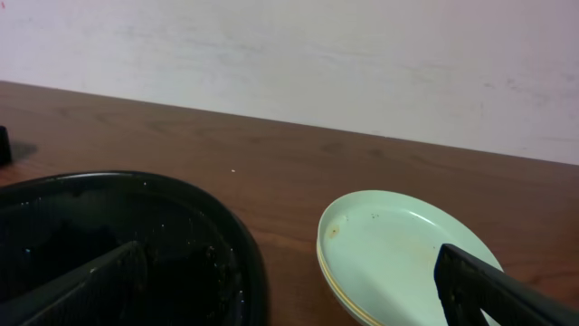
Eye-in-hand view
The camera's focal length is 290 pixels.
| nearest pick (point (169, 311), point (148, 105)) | point (169, 311) |
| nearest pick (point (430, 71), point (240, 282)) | point (240, 282) |
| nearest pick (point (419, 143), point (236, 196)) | point (236, 196) |
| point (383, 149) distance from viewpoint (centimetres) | 55.1 |
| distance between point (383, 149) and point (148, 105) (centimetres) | 49.0 |
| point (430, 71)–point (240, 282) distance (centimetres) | 48.2 |
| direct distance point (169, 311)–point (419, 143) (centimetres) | 52.9 |
